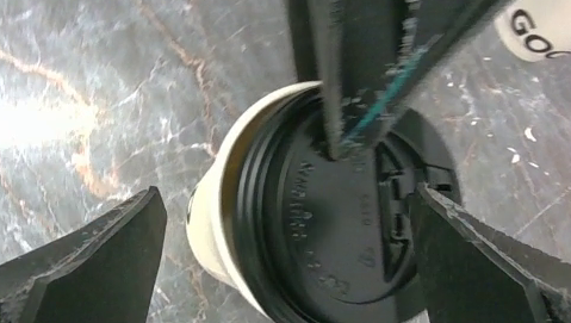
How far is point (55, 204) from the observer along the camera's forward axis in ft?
0.820

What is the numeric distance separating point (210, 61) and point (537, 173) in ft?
0.816

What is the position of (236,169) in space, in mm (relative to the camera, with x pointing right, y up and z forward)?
(-15, -3, 165)

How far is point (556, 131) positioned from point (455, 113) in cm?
9.6

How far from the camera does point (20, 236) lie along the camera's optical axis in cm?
24.2

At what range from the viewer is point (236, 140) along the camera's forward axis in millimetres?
170

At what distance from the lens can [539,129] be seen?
38.2 cm

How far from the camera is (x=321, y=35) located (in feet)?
0.446

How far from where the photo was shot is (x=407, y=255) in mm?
174

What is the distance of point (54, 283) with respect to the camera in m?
0.083

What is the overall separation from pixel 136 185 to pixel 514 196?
25.6cm

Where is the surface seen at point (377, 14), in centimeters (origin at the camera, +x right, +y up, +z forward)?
(2.5, 4.0, 13.7)

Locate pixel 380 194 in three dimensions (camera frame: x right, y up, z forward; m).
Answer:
(0.032, -0.011, 0.173)

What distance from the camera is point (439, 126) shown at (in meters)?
0.346

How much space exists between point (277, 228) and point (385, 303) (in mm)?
45

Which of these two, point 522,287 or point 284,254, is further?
point 284,254

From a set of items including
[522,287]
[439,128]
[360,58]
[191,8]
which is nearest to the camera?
[522,287]

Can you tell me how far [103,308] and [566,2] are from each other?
333mm

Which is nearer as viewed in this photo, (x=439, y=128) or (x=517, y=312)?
(x=517, y=312)

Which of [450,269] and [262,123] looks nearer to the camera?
[450,269]

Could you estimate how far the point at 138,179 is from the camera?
0.267 m

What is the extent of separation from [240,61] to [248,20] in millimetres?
27

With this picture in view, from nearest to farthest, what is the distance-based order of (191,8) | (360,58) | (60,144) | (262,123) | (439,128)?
(360,58), (262,123), (60,144), (191,8), (439,128)
